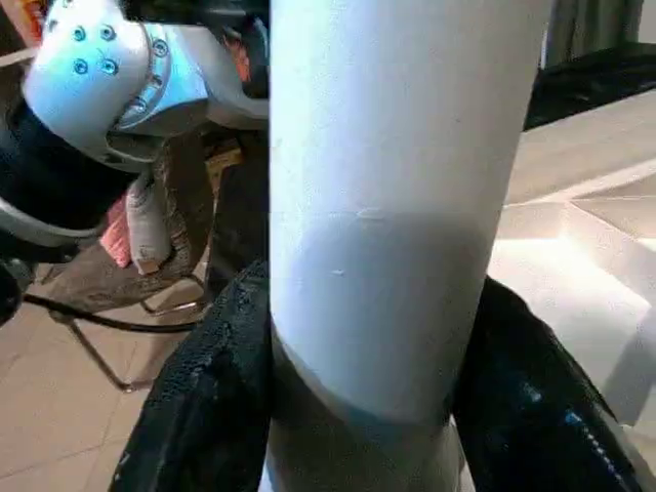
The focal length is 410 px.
What's the length of the vector from the tube near [400, 204] to the point at [441, 283]? I need it in mm.
Approximately 16 mm.

How far from the camera would you say the tube near [400, 204] is? I need it in mm.
Maybe 63 mm.

How far does the point at [481, 204] sit from the point at [344, 426]? I need it in mm.
Looks like 48 mm.

I want to know how far the point at [381, 245] is from the point at [298, 129]. I need it in mm.
Just about 23 mm.

How far off is the point at [298, 129] from whoever took this picture? I need it in mm.
About 64 mm from the camera.

quick q: the point at [481, 204] farther from cam than the point at [105, 135]? Yes or no?
no

